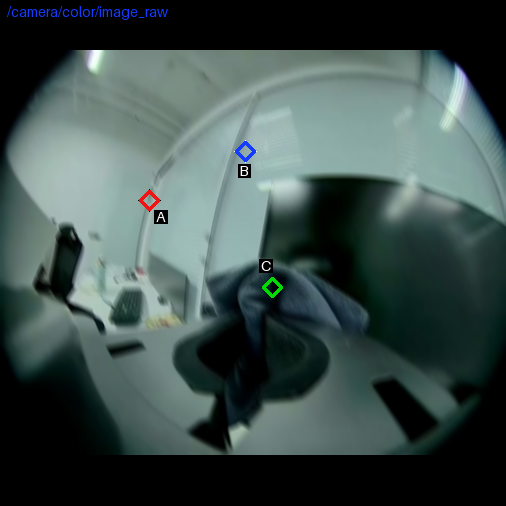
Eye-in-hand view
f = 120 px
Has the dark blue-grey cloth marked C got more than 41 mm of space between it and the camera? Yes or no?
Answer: yes
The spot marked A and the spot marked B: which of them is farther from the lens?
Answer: the spot marked A
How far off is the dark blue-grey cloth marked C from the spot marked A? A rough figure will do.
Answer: 2774 mm
